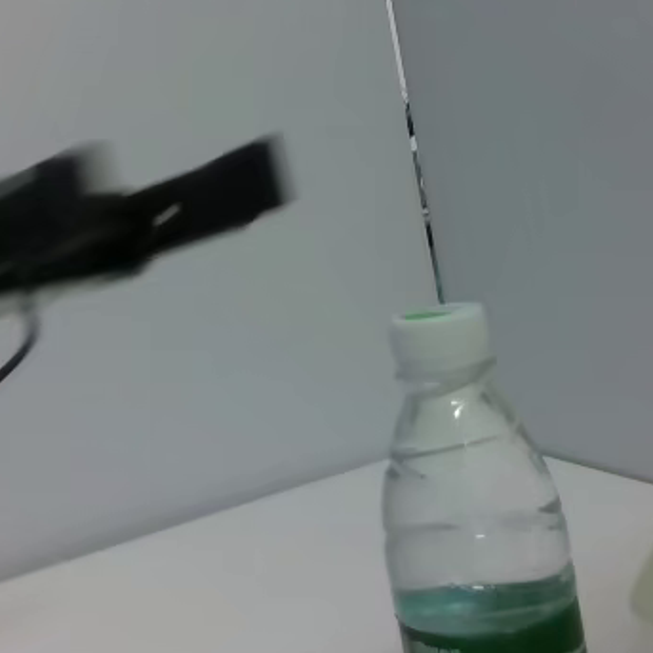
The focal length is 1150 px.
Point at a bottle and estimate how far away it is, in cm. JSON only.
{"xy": [478, 554], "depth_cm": 35.3}
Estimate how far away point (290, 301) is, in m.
0.863
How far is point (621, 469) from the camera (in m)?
0.752
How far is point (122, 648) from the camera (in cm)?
61.4
